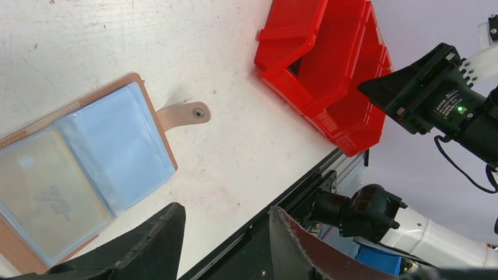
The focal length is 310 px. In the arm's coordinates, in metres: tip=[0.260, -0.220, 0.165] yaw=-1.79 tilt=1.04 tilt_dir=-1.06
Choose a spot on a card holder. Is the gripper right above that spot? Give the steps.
Card holder: pixel (42, 188)
Spot straight below the gripper: (79, 165)
Offset right in the image ≈ -0.028 m
Offset up in the image ≈ -0.012 m
Image right, in the arm's axes = (cos(yaw), sin(yaw)) = (cos(-1.79), sin(-1.79)) = (-0.217, -0.976)
Image up, in the arm's axes = (-sin(yaw), cos(yaw)) = (0.976, -0.217)
Move = offset right × image right + offset up × image up = -0.028 × (-0.217, -0.976) + (-0.012) × (0.976, -0.217) = (-0.006, 0.030) m
Target = tip + move = (0.260, -0.220) + (-0.006, 0.030) = (0.254, -0.190) m
Length of the move = √((-0.006)² + 0.030²) = 0.031 m
Lined up (within 0.02 m)? 0.031 ≥ 0.02, so no
